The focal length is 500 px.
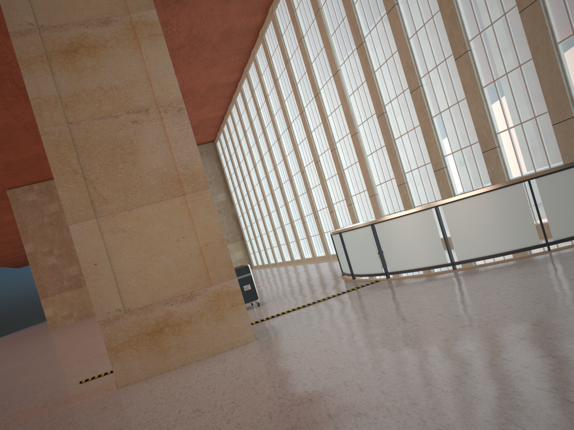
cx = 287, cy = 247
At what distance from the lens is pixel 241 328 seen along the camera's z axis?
11.0 m

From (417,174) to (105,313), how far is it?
16478 millimetres

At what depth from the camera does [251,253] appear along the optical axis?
64.1 metres

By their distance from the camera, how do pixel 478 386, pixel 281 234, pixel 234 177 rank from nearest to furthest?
pixel 478 386 → pixel 281 234 → pixel 234 177

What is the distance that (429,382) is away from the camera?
5.36 meters

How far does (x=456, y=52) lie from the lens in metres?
17.8

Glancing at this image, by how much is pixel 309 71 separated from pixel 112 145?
2222 centimetres

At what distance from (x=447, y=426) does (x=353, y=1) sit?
2346cm

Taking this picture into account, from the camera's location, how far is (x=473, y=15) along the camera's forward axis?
1672 cm

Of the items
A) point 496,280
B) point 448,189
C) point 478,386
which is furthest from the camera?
point 448,189

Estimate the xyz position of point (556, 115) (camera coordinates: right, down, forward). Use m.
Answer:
(7.93, -3.91, 14.61)

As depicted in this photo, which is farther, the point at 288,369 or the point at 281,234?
the point at 281,234

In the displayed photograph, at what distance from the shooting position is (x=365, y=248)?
49.3 ft

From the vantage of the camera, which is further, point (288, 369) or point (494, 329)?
point (288, 369)

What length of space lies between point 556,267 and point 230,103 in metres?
46.3

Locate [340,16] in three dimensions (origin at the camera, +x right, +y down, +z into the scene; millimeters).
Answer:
(2715, -11728, 25159)

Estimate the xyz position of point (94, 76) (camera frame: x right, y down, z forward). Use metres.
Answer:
(-4.09, -3.64, 10.54)

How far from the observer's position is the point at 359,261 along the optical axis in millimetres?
15685

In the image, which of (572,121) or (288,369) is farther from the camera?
(572,121)

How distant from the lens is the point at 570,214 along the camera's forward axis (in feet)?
35.4

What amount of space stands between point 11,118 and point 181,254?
1397 inches

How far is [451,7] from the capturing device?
685 inches

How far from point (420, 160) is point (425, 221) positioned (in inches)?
406
